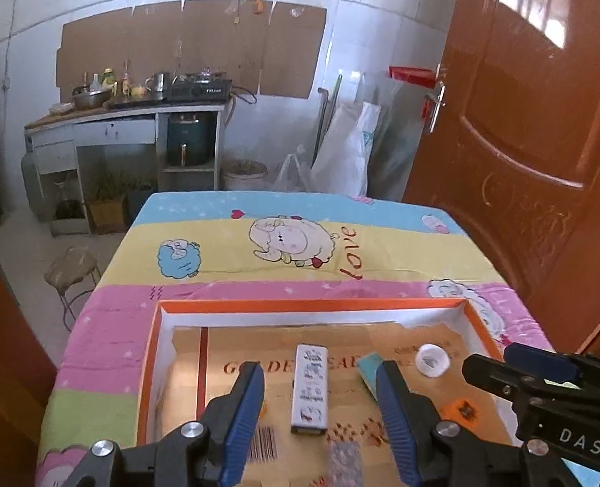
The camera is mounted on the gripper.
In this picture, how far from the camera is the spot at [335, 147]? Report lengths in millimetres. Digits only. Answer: 1478
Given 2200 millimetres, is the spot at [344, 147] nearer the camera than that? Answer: Yes.
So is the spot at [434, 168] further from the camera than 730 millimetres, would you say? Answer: Yes.
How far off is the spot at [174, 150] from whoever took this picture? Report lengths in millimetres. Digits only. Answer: 1569
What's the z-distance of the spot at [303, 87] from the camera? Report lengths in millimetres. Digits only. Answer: 1881
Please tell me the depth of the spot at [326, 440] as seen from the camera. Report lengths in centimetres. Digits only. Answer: 18.2
